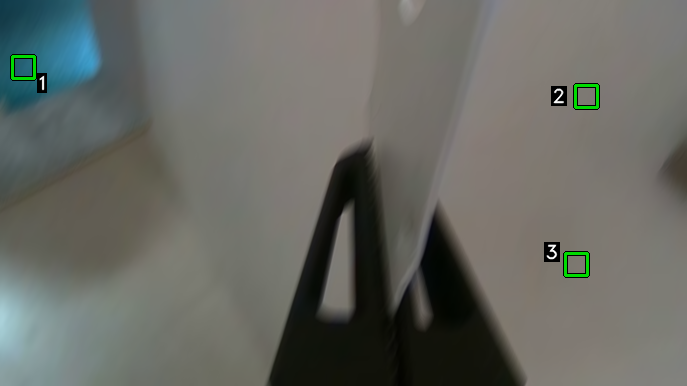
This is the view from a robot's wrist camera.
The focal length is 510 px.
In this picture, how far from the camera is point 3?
0.301 m.
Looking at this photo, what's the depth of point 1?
1.302 m.
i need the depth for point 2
0.260 m.
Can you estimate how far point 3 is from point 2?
0.101 m.
